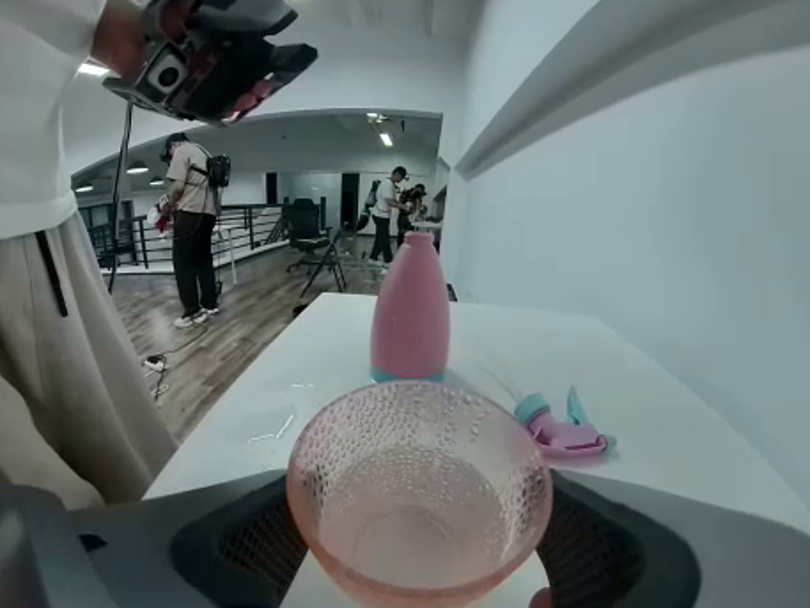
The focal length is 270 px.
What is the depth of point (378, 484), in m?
0.089
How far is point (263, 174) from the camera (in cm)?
406.7
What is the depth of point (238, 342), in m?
1.865
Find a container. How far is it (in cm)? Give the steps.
Pixel: (408, 311)
Opposite edges: (374, 306), (449, 306)
Span in the image = 449 - 374 = 75 px
Physical span ≈ 7.5 cm
Distance = focal length · physical span / span in the image = 270 · 7.5 / 75 = 27.0 cm
